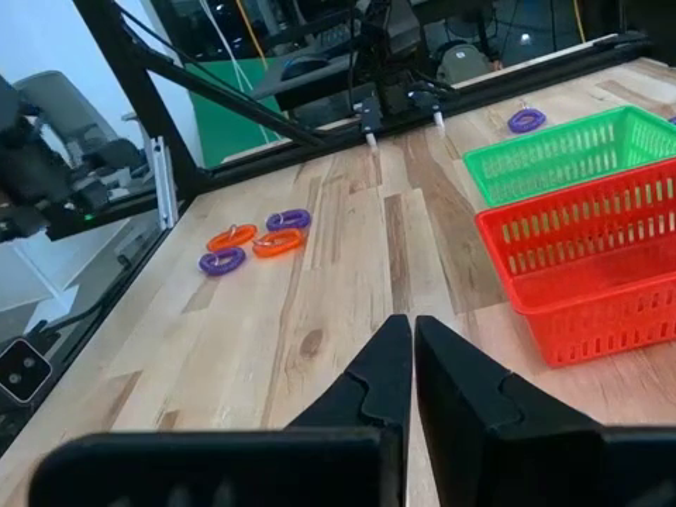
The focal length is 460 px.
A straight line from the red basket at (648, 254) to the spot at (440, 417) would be three hundred two millimetres long.
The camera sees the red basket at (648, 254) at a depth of three hundred five millimetres.
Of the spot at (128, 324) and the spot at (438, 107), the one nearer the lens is the spot at (128, 324).
